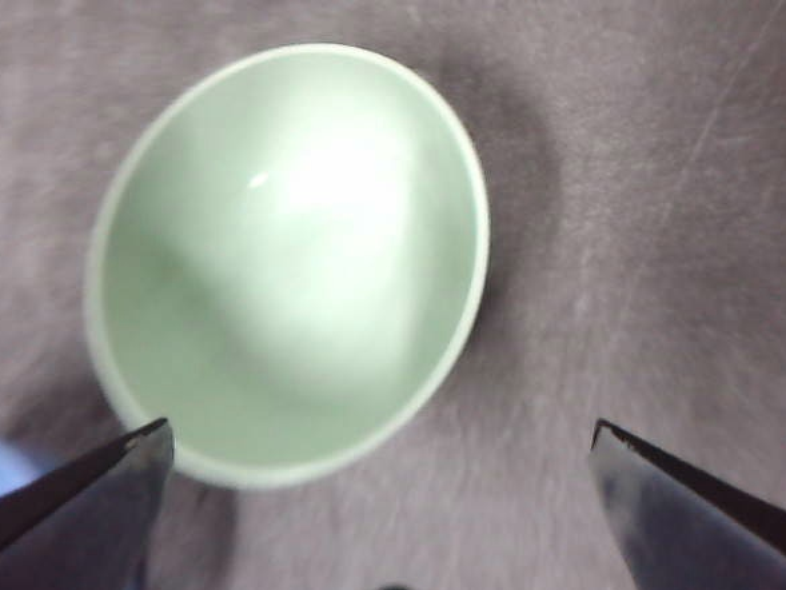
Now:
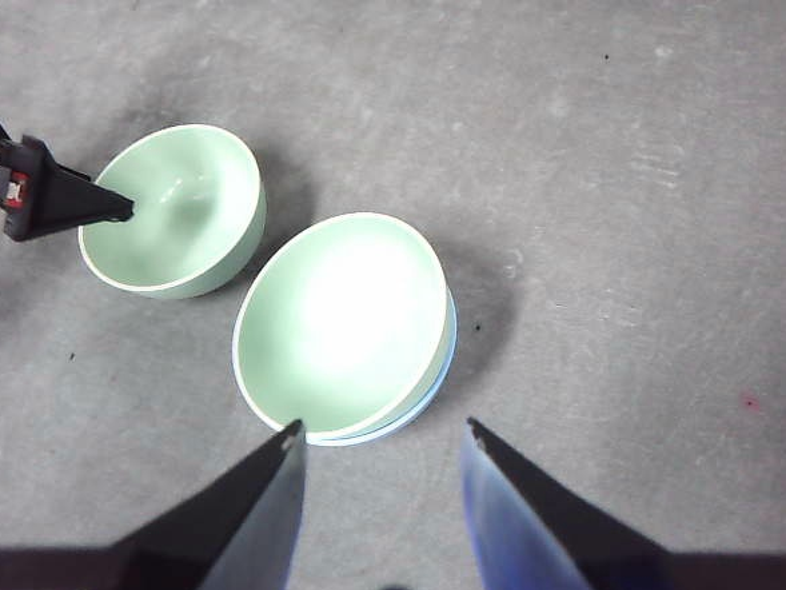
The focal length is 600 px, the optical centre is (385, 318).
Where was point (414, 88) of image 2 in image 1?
[33, 114]
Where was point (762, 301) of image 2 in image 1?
[610, 311]
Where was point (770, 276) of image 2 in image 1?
[612, 262]
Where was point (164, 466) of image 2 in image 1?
out of view
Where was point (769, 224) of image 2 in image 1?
[587, 165]
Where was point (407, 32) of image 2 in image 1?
[7, 26]
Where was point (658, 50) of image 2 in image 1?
out of view
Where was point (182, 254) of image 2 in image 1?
out of view
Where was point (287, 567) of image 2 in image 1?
on the gripper
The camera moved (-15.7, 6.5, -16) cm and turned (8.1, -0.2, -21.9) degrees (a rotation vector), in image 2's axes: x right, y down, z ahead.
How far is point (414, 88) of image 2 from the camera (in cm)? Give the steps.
In image 1: (33, 114)
Lens distortion: small
Corrected for the turn = (33, 114) rotated by (-8.1, 0.2, 21.9) degrees = (134, 95)
Shift in x = 134 - 414 = -280 px
Pixels from centre = 134 - 385 = -251 px
Depth = (focal length * move right - pixels from centre * move ahead) / shift = (600 * (-15.7) - (-251) * (-16)) / (-280) = (-9420 - 4016) / (-280) = -13436 / (-280) = 48.0 cm
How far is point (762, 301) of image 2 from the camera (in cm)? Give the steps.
In image 1: (610, 311)
Lens distortion: small
Corrected for the turn = (610, 311) rotated by (-8.1, 0.2, 21.9) degrees = (586, 481)
Shift in y = 481 - 301 = 180 px
Pixels from centre = 481 - 318 = 163 px
Depth = (focal length * move down - pixels from centre * move ahead) / shift = (600 * 6.5 - 163 * (-16)) / 180 = (3900 - (-2608)) / 180 = 6508 / 180 = 36.2 cm
